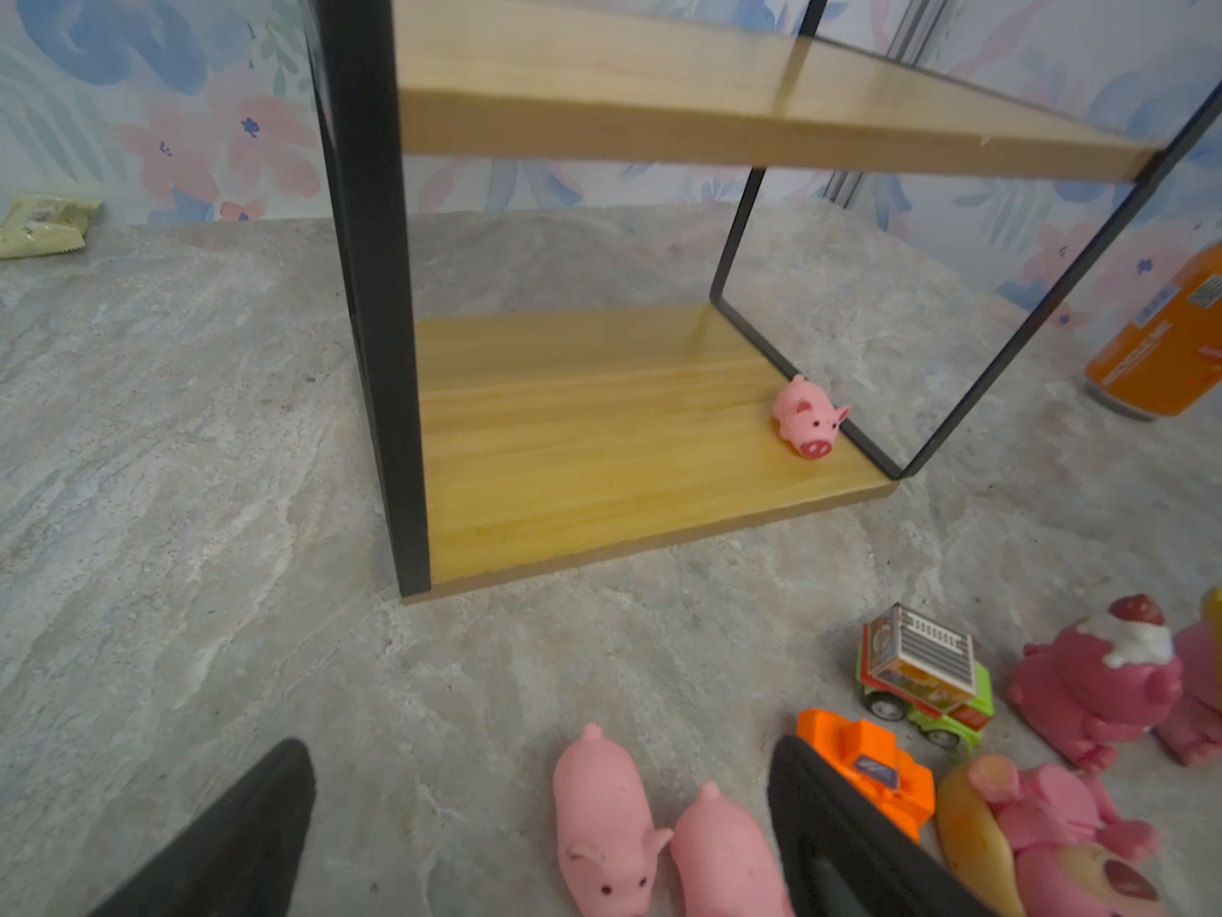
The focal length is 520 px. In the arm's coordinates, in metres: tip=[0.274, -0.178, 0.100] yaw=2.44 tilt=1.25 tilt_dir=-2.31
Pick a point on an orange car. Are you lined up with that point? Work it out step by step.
Orange car: at (855, 746)
Going straight down, the gripper lands at: (502, 876)
Error right in the picture ≈ 0.118 m
Error up in the picture ≈ 0.029 m
Picture right, in the arm's axes = (cos(yaw), sin(yaw)) = (cos(2.44), sin(2.44)) = (-0.764, 0.645)
Picture up, in the arm's axes = (-sin(yaw), cos(yaw)) = (-0.645, -0.764)
Move = error right × picture right + error up × picture up = 0.118 × (-0.764, 0.645) + 0.029 × (-0.645, -0.764) = (-0.109, 0.054) m
Goal = tip + move = (0.274, -0.178) + (-0.109, 0.054) = (0.165, -0.124) m
Distance to move = √((-0.109)² + 0.054²) = 0.122 m
Lined up (within 0.02 m)? 0.122 ≥ 0.02, so no
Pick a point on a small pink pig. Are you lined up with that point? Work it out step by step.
Small pink pig: at (611, 842)
Going straight down, the gripper lands at: (502, 876)
Error right in the picture ≈ 0.032 m
Error up in the picture ≈ 0.004 m
Picture right, in the arm's axes = (cos(yaw), sin(yaw)) = (cos(2.44), sin(2.44)) = (-0.764, 0.645)
Picture up, in the arm's axes = (-sin(yaw), cos(yaw)) = (-0.645, -0.764)
Move = error right × picture right + error up × picture up = 0.032 × (-0.764, 0.645) + 0.004 × (-0.645, -0.764) = (-0.027, 0.018) m
Goal = tip + move = (0.274, -0.178) + (-0.027, 0.018) = (0.247, -0.160) m
Distance to move = √((-0.027)² + 0.018²) = 0.032 m
Lined up (within 0.02 m)? 0.032 ≥ 0.02, so no
